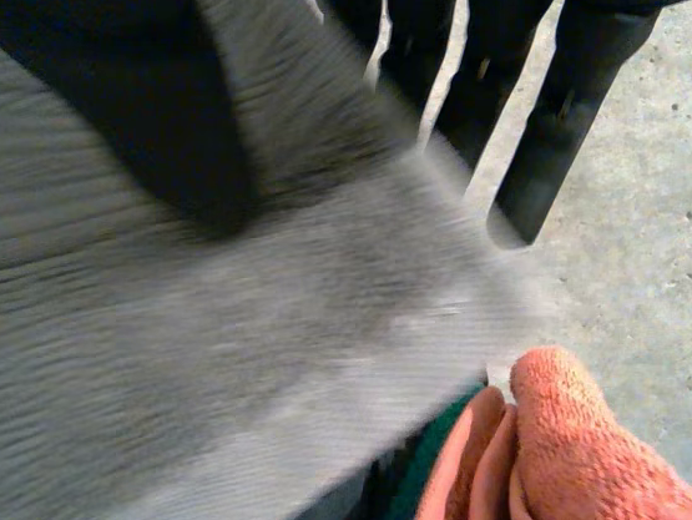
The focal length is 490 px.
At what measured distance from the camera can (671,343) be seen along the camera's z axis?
1.559ft

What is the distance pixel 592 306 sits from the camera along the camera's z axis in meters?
0.493

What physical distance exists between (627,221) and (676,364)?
5.96 inches

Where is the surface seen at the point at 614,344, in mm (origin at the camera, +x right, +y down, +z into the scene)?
(272, 86, 494)

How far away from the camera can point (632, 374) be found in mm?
494

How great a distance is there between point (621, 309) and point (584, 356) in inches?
2.41

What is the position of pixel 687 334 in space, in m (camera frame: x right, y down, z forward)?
(0.331, 0.072, 0.469)

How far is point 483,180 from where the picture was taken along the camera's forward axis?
50.4 cm

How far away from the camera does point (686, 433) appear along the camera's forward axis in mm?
488

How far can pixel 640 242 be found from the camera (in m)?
0.465

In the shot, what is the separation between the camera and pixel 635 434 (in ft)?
1.659

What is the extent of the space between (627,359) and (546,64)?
304mm

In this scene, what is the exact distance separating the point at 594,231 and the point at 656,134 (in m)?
0.103

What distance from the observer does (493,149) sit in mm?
495

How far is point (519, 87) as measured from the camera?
0.472 meters

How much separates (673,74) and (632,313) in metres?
0.225

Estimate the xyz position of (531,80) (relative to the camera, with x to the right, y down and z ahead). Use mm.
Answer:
(179, -173, 467)

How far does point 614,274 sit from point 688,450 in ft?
0.644
